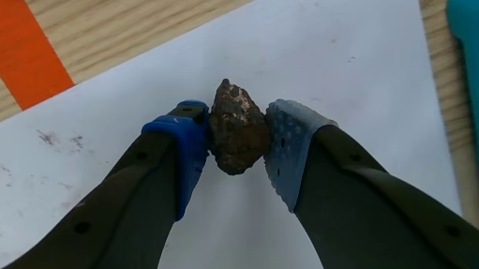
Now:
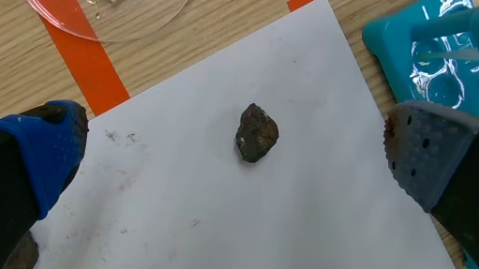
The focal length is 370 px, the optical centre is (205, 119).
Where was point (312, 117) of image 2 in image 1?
[345, 124]
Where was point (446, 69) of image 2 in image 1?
out of view
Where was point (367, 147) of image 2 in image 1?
[414, 166]
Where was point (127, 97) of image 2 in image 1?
[71, 83]
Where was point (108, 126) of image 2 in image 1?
[42, 124]
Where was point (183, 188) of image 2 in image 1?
hidden
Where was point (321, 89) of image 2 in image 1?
[367, 85]
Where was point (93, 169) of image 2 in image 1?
[24, 181]
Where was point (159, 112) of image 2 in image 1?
[120, 107]
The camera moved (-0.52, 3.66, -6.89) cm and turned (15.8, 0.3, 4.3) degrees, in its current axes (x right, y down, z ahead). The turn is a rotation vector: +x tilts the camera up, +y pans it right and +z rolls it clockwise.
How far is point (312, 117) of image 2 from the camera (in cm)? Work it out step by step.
Same point in image 1: (345, 124)
Lens distortion: small
Corrected for the turn = (345, 124) rotated by (-15.8, -0.3, -4.3) degrees = (352, 218)
Shift in y = 218 − 117 = 101 px
Pixels from centre = 218 − 119 = 99 px
Depth = (focal length × move down − pixels from centre × move ahead) ÷ shift = (370 × 3.66 − 99 × (-6.89)) ÷ 101 = (1354.2 − (-682.11)) ÷ 101 = 2036.31 ÷ 101 = 20.2 cm
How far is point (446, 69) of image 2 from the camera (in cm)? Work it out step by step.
Same point in image 1: out of view, so can't triangulate
Depth ≈ 19.4 cm
